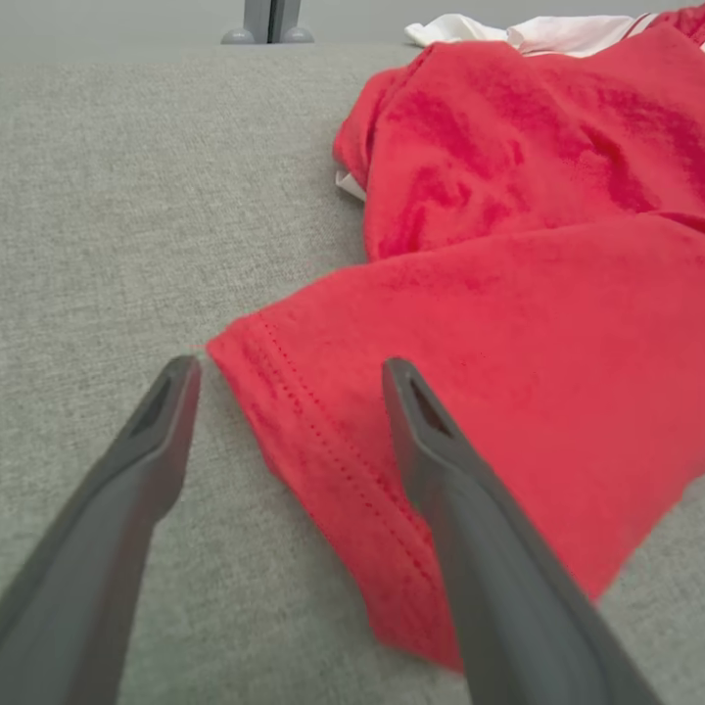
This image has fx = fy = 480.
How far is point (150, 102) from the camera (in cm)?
21.6
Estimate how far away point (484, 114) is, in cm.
17.4
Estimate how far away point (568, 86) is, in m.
0.22
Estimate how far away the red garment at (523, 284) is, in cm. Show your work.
Actual size: about 15.8 cm
Edges: (356, 105), (699, 474)
Size in pixels = sqrt((699 - 356)^2 + (474 - 105)^2) = 504 px
Distance from the camera = focal length * actual size / size in pixels = 480 * 15.8 / 504 = 15.0 cm
